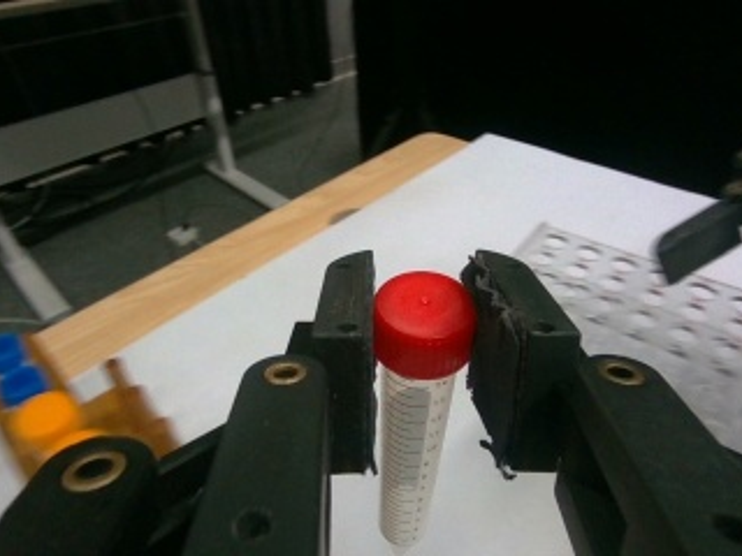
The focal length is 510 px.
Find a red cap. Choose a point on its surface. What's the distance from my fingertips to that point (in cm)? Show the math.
Where the fingertips would meet: pixel (418, 312), depth: about 11.4 cm
Red cap: pixel (425, 306), depth: about 9.3 cm
Forward = object depth - fingertip depth = 9.3 - 11.4 = -2.1 cm
Right of the fingertips: about 0.0 cm
Down from the fingertips: about -0.2 cm
Straight-line distance = sqrt(forward^2 + right^2 + down^2) = sqrt((-2.1)^2 + 0.0^2 + (-0.2)^2) = 2.1 cm
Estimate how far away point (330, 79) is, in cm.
266.9
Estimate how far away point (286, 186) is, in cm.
184.8
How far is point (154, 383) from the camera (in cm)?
35.8
